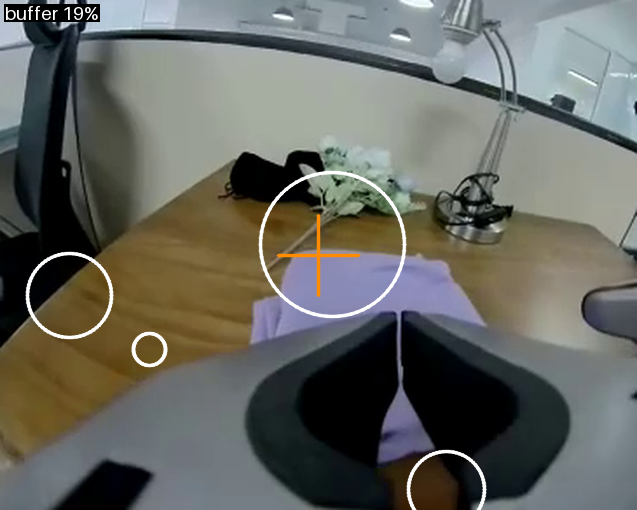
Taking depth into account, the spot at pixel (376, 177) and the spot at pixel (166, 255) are 32cm apart.
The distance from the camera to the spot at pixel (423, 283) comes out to 27cm.
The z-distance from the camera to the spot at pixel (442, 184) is 54cm.
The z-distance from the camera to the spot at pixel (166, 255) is 33cm.
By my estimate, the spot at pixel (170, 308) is 27cm from the camera.
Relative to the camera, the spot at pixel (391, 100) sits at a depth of 46cm.
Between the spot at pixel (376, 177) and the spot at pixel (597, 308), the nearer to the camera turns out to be the spot at pixel (597, 308).
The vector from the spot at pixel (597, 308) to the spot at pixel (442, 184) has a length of 49cm.
